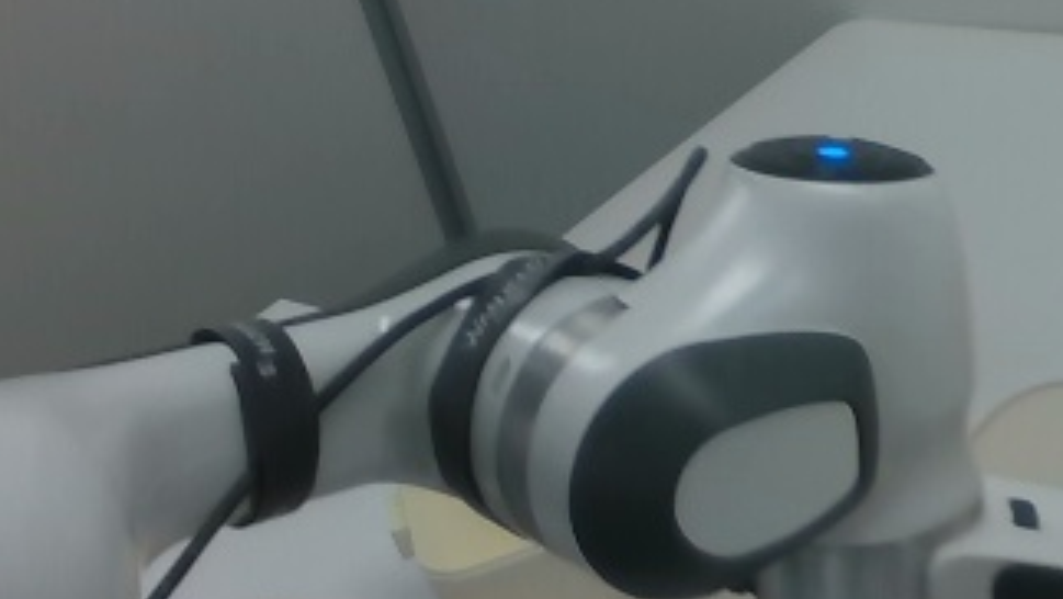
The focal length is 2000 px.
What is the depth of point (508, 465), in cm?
63.9
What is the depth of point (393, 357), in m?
0.684
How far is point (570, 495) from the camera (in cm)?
61.4
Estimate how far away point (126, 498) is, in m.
0.545
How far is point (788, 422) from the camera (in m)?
0.627
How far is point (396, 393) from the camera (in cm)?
68.5
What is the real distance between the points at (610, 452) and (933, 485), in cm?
13.7
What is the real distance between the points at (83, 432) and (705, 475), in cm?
18.3
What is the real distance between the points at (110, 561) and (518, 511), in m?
0.154
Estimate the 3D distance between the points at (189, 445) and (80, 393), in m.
0.060
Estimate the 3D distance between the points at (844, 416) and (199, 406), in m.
0.205
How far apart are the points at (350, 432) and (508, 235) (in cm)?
9.8
